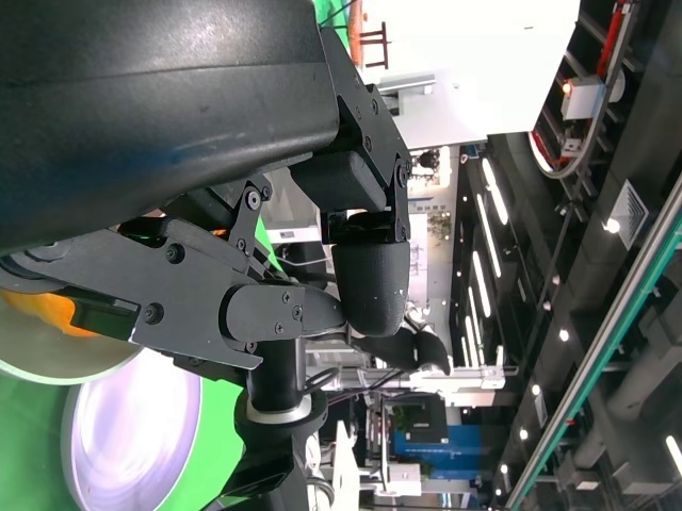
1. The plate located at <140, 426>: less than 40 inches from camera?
Yep
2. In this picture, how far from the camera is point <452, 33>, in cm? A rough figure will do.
In camera coordinates, point <452, 33> has a depth of 189 centimeters.
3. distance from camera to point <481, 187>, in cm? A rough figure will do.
From the lens, point <481, 187> is about 604 centimeters away.
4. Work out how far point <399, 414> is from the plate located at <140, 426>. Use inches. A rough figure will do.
Point <399, 414> and the plate located at <140, 426> are 129 inches apart.
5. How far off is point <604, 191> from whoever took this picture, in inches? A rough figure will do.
Point <604, 191> is at a depth of 164 inches.
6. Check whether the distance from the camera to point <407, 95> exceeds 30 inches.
Yep
